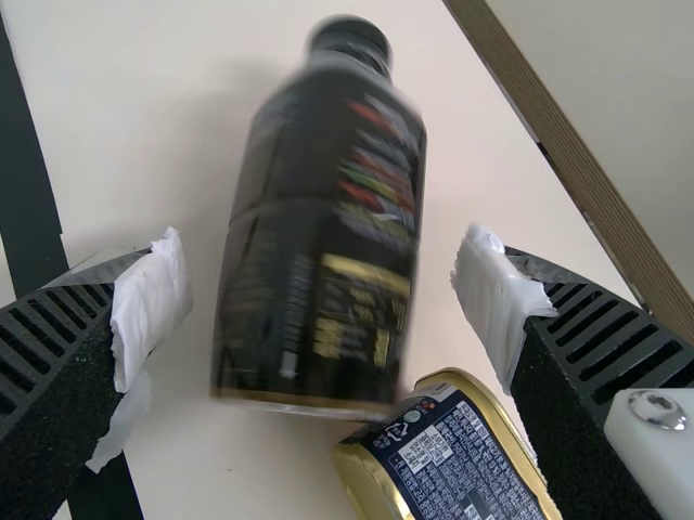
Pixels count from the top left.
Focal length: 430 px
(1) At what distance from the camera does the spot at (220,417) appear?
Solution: The distance from the camera to the spot at (220,417) is 6.4 inches.
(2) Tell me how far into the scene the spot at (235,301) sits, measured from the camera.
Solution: In camera coordinates, the spot at (235,301) has a depth of 4.4 inches.
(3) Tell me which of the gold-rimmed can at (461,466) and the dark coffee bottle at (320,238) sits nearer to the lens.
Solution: For the gold-rimmed can at (461,466) versus the dark coffee bottle at (320,238), closer to the camera is the dark coffee bottle.
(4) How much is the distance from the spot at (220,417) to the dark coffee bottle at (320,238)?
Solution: The real-world distance between the spot at (220,417) and the dark coffee bottle at (320,238) is approximately 3.7 inches.
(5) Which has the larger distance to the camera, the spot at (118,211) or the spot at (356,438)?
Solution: Of the two, the spot at (118,211) and the spot at (356,438), the farther is the spot at (118,211).
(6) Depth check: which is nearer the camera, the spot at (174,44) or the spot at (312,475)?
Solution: The nearer to the camera, of the spot at (174,44) and the spot at (312,475), is the spot at (312,475).
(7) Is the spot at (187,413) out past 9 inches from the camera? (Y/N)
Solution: N.
